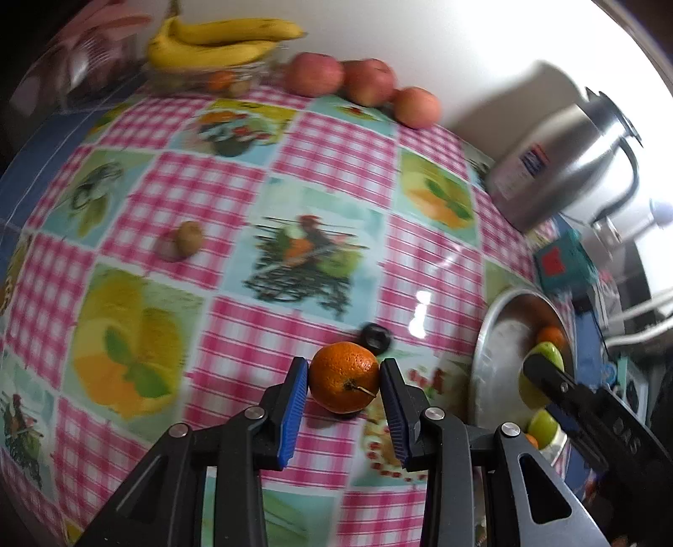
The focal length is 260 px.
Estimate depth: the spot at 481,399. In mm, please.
211 millimetres

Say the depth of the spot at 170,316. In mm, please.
156 millimetres

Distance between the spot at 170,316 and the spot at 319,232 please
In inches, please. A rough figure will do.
5 inches

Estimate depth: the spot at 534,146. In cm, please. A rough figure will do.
23 centimetres

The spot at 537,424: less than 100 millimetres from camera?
no

